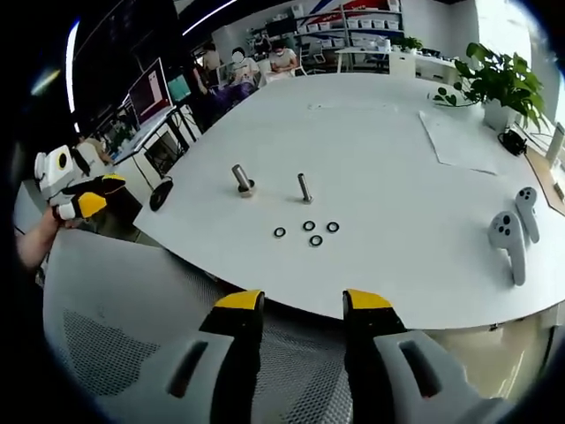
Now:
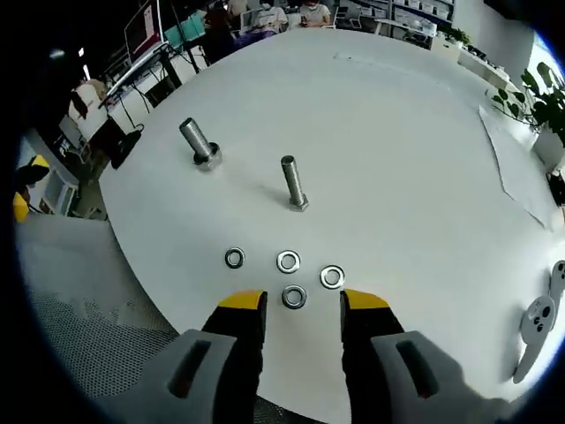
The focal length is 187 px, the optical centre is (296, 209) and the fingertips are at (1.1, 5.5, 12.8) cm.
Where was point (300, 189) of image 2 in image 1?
[308, 191]
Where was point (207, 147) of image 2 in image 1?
[248, 182]
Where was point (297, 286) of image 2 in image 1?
[316, 235]
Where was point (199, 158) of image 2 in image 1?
[243, 188]
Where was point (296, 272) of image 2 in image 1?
[314, 229]
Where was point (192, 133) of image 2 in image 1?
[240, 174]
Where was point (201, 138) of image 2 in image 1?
[244, 176]
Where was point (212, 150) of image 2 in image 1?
[250, 184]
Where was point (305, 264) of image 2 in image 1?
[319, 224]
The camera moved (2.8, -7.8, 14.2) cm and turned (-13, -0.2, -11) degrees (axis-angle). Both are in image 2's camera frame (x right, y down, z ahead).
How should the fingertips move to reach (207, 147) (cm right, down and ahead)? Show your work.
Match in image 1: (248, 182)
Lens distortion: too large to triangulate
Depth ≈ 18.7 cm
Right of the camera ≈ -10.1 cm
Down from the camera ≈ -7.1 cm
From the fingertips = (right, down, depth) - fingertips = (-10.1, -7.1, 18.7) - (1.1, 5.5, 12.8) = (-11.2, -12.6, 5.9) cm
Between the fingers? no
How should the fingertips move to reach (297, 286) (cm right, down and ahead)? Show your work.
Match in image 1: (316, 235)
Lens distortion: small
Corrected for the turn = (316, 235) rotated by (13, 0.2, 11) degrees = (315, 196)
Disparity in y = 196 - 286 = -90 px
Pixels from centre = 196 - 209 = -13 px
Depth = (focal length · move down - pixels from centre · move ahead) / disparity = (187 · (-7.8) - (-13) · 14.2) / (-90) = (-1458.6 - (-184.6)) / (-90) = -1274 / (-90) = 14.2 cm
Right of the camera ≈ 0.1 cm
Down from the camera ≈ 6.2 cm
From the fingertips = (right, down, depth) - fingertips = (0.1, 6.2, 14.2) - (1.1, 5.5, 12.8) = (-1.0, 0.7, 1.4) cm
Between the fingers? maybe
